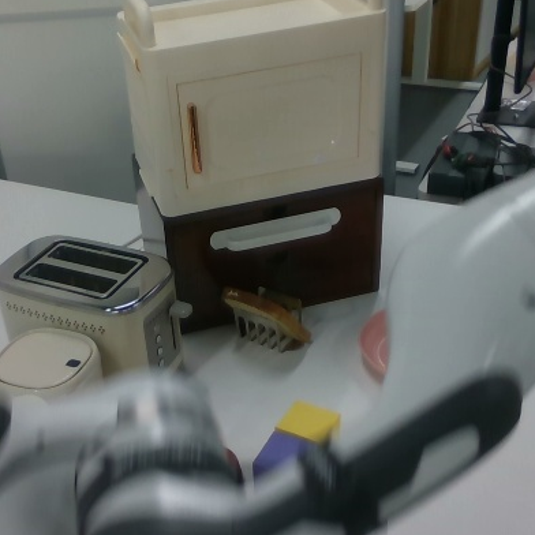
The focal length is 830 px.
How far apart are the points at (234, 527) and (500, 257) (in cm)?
20.2
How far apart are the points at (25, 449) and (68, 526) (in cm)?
6.2
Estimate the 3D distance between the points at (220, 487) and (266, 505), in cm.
3.6
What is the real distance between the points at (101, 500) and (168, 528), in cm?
5.3
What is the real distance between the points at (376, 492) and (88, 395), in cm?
17.9
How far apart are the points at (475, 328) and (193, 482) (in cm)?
17.0
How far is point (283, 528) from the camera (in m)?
0.416
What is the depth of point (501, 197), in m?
0.474
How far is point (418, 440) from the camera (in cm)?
42.0
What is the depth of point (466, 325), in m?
0.439
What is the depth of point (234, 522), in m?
0.419
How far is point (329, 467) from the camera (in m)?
0.421
